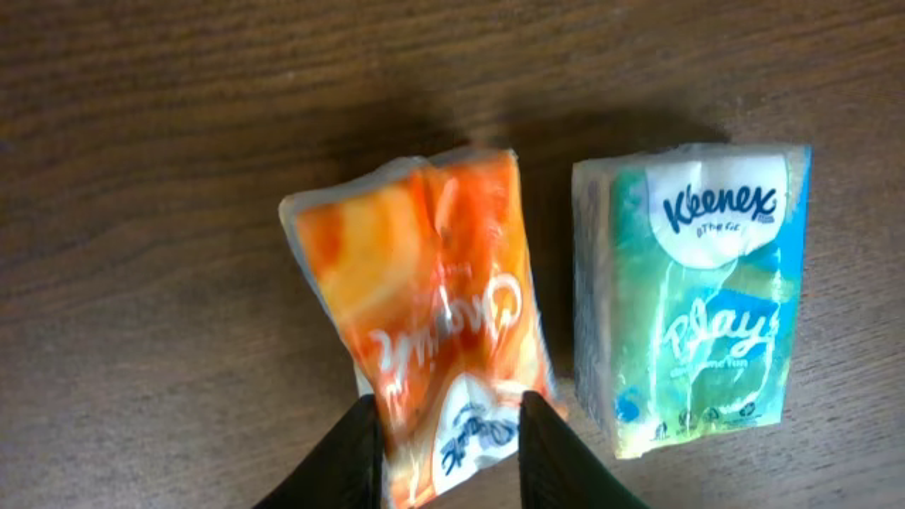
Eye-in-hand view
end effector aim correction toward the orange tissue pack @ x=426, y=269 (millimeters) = 5 left / 27 up
